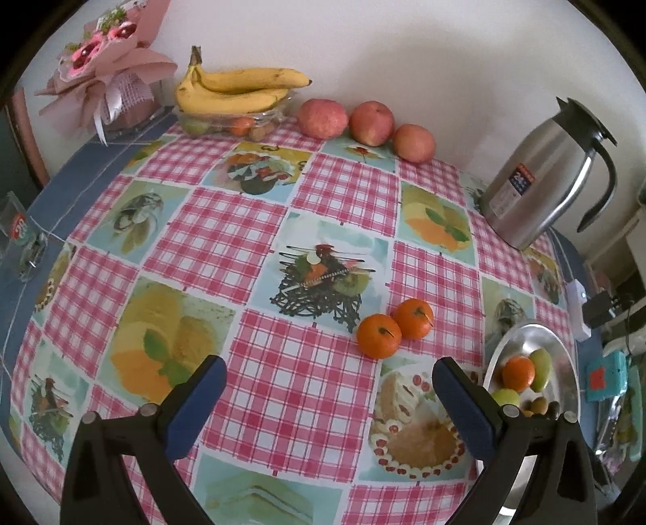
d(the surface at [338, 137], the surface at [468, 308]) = 0.33 m.
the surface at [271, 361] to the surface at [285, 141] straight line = 0.32 m.
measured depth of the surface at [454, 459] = 0.17 m.
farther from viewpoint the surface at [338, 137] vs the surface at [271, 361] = The surface at [338, 137].
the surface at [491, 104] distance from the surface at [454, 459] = 0.52 m.
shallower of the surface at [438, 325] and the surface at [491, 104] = The surface at [438, 325].
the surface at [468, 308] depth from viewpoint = 0.25 m.
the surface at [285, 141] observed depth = 0.34 m.
